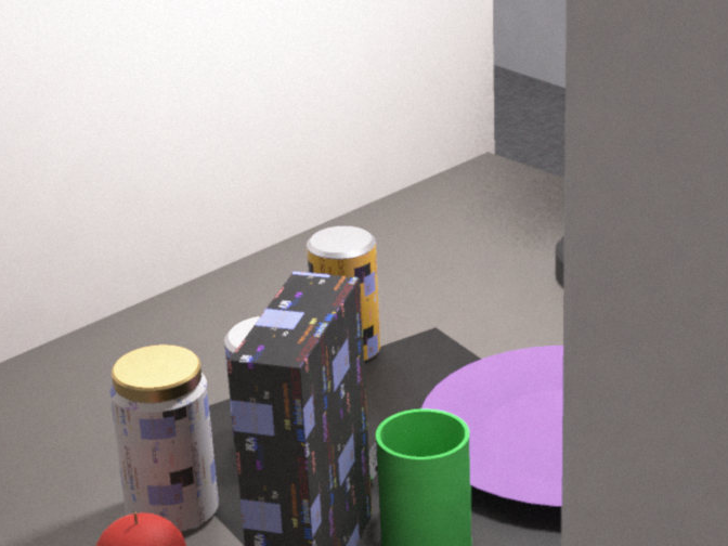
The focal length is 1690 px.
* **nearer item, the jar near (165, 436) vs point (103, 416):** the jar near (165, 436)
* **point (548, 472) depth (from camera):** 1.45 m
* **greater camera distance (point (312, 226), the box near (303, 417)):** point (312, 226)
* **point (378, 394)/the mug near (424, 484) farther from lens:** point (378, 394)
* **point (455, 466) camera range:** 1.30 m
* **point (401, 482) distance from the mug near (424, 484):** 0.02 m
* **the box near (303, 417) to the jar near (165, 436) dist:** 0.19 m
